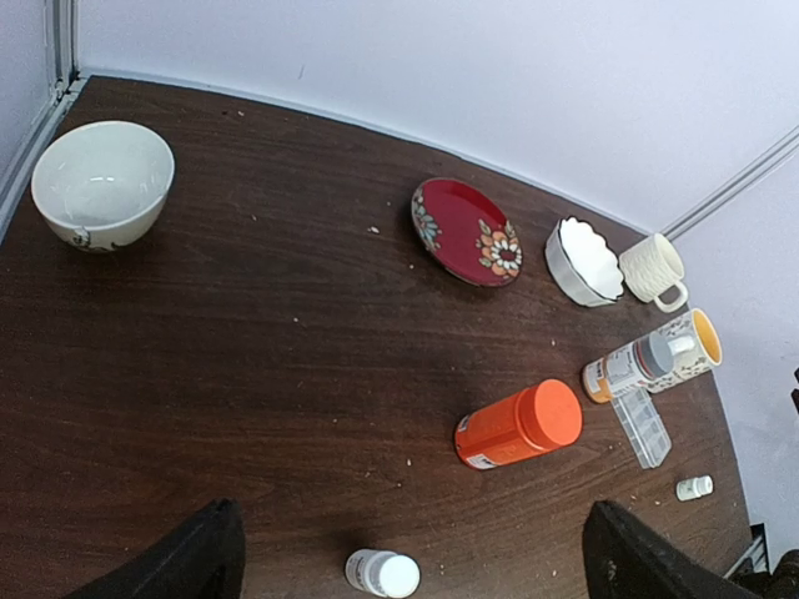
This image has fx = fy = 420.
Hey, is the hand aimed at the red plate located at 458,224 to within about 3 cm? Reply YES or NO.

NO

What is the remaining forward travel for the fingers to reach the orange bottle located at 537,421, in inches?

The forward offset of the orange bottle located at 537,421 from the gripper's fingertips along the tool axis is 6.4 in.

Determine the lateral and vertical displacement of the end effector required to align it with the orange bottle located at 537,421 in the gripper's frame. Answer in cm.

To line the gripper up with the orange bottle located at 537,421 in its own frame, it should move 8.7 cm right and 9.9 cm down.

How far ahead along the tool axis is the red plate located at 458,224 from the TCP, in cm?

The red plate located at 458,224 lies ahead of the gripper tips, along the gripper axis, by 43.4 cm.

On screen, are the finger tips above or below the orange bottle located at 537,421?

In the picture, the finger tips are below the orange bottle located at 537,421.

